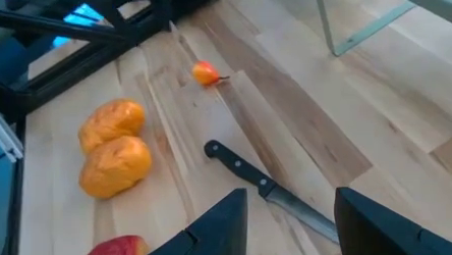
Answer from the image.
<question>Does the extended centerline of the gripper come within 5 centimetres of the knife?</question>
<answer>No.</answer>
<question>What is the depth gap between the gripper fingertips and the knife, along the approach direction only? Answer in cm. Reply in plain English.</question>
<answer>It's 19.1 centimetres.</answer>
